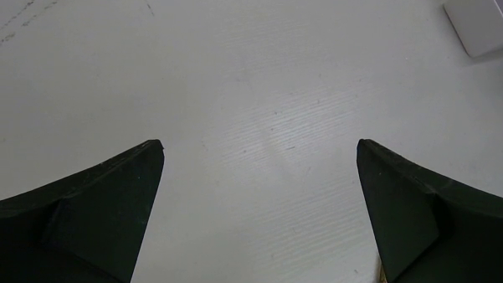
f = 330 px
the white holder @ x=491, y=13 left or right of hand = right
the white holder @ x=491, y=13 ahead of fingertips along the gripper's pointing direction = 0.270 metres
